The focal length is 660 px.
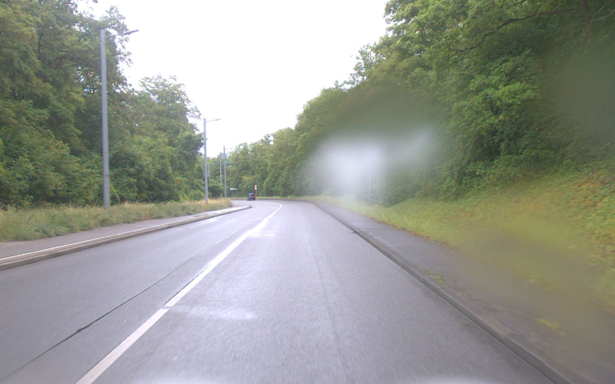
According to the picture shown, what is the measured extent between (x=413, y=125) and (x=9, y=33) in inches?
837

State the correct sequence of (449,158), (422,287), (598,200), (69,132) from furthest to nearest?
(69,132) > (449,158) > (598,200) > (422,287)

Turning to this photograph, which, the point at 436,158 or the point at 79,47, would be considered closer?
the point at 436,158

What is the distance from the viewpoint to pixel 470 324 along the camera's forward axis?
24.4 ft

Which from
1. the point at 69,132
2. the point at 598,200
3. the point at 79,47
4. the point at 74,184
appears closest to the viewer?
the point at 598,200

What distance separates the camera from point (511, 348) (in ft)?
20.6

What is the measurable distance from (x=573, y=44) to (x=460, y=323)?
20.2 m

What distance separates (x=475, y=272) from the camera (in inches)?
420

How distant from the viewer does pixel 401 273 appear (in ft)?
38.4

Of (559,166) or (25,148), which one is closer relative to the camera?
(559,166)

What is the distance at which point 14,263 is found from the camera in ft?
43.3

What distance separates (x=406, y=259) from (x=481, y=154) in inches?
620

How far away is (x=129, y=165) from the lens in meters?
45.1

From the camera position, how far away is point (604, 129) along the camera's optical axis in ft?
66.5

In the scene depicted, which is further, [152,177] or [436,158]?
[152,177]

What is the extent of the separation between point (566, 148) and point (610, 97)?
3.04 meters

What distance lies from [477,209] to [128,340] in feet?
61.9

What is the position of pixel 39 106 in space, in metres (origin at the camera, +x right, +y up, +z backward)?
(-17.08, 5.21, -42.11)

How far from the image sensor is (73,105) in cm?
4306

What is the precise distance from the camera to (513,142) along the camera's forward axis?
25386mm

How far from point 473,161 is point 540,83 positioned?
14.6 ft

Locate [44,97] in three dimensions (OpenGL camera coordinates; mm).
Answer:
(-16707, 5730, -41970)

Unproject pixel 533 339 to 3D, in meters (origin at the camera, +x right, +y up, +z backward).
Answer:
(2.13, -1.33, -6.23)
